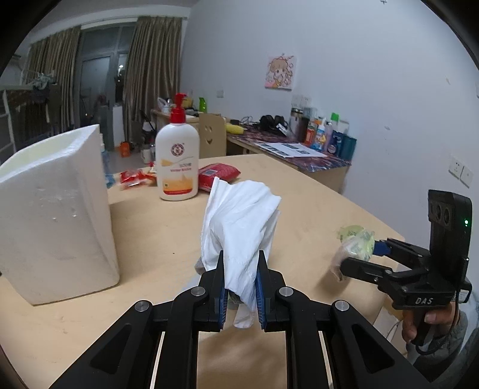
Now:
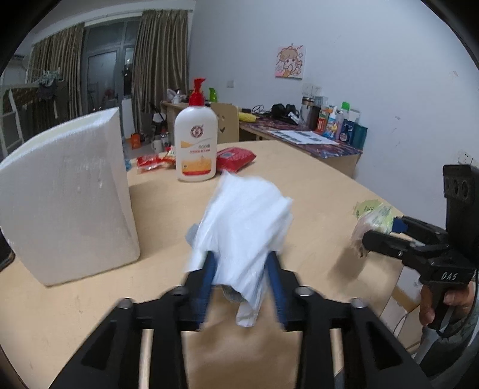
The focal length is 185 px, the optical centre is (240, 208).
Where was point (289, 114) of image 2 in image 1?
[278, 126]
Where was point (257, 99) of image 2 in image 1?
[245, 110]
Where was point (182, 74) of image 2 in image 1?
[173, 83]
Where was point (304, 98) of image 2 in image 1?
[293, 109]
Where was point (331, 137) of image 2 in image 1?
[320, 149]
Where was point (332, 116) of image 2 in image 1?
[321, 127]
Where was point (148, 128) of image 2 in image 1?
[138, 137]
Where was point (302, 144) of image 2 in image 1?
[289, 157]
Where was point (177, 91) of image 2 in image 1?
[167, 100]
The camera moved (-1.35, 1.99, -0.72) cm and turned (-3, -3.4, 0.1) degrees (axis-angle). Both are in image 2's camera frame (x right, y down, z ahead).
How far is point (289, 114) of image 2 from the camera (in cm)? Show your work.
In image 1: (278, 126)
Lens distortion: too large to triangulate
Depth ~ 108.3 cm
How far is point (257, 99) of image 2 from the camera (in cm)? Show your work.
In image 1: (245, 110)
Lens distortion: too large to triangulate
Depth ~ 154.4 cm
